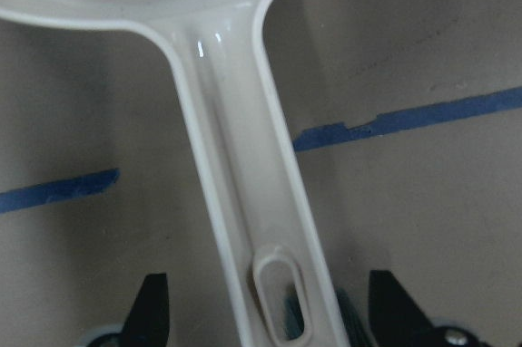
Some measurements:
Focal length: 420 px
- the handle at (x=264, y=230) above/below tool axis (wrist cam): up 31 mm
